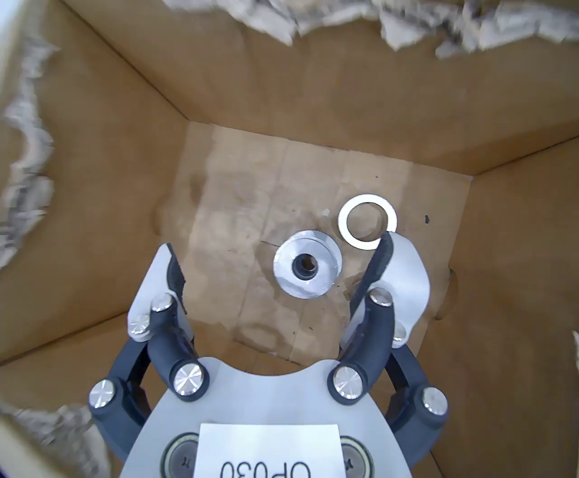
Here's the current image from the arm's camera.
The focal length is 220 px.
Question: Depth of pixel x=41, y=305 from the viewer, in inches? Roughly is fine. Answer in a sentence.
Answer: Seen from the camera, pixel x=41, y=305 lies at a depth of 5 inches.

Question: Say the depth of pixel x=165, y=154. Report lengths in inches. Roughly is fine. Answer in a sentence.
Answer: The z-distance from the camera to pixel x=165, y=154 is 8 inches.

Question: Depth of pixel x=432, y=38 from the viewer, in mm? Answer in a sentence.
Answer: From where the picture was taken, pixel x=432, y=38 is about 77 millimeters away.

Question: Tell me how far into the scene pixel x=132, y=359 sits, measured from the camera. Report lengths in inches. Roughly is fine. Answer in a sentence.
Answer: In camera coordinates, pixel x=132, y=359 has a depth of 3 inches.

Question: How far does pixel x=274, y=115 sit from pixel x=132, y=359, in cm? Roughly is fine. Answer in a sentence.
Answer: In the real scene, pixel x=132, y=359 and pixel x=274, y=115 are separated by 18 centimeters, point to point.

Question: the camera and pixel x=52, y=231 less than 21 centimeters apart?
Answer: Yes

